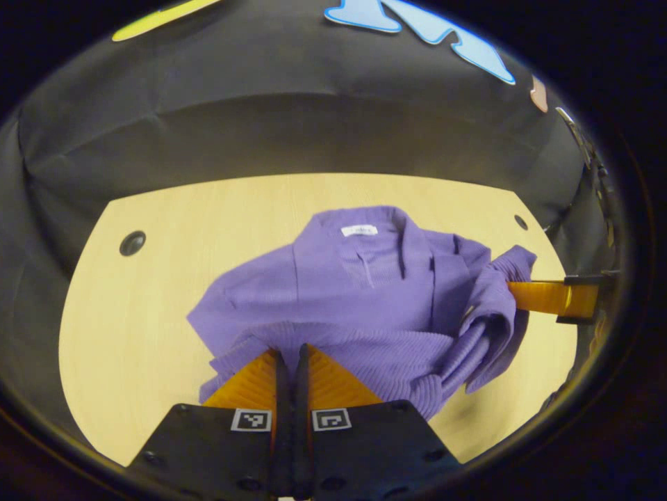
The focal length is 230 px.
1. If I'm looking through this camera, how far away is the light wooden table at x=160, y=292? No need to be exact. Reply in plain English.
The camera is separated from the light wooden table at x=160, y=292 by 24 centimeters.
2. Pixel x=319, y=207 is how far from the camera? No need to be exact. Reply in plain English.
The range from the camera to pixel x=319, y=207 is 38 centimeters.
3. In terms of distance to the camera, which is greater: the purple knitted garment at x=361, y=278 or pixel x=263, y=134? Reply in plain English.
Depth comparison of the purple knitted garment at x=361, y=278 and pixel x=263, y=134: the farther is pixel x=263, y=134.
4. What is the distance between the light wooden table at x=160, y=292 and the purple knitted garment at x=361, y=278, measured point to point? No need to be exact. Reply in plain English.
The 3D distance between the light wooden table at x=160, y=292 and the purple knitted garment at x=361, y=278 comes to 28 centimeters.
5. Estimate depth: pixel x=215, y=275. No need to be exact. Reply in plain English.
The estimated depth of pixel x=215, y=275 from the camera is 28 centimeters.
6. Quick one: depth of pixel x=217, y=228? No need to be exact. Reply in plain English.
Pixel x=217, y=228 sits 33 centimeters from the camera.
